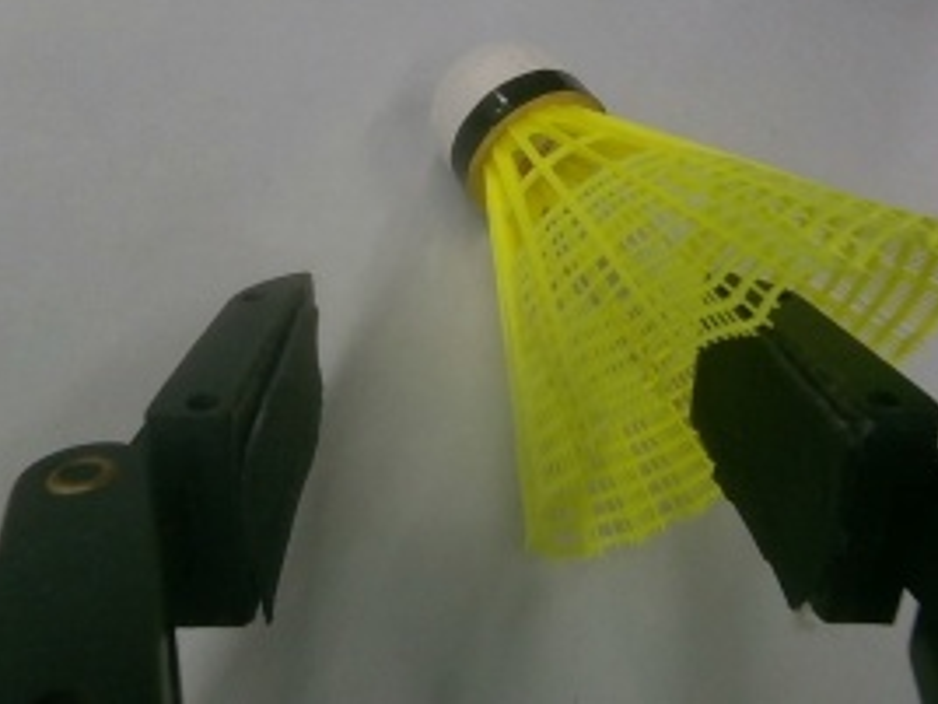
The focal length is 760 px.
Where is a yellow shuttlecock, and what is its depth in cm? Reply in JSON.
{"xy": [610, 180], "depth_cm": 8.9}
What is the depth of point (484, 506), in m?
0.119
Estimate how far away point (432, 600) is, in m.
0.112
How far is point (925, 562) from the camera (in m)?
0.067
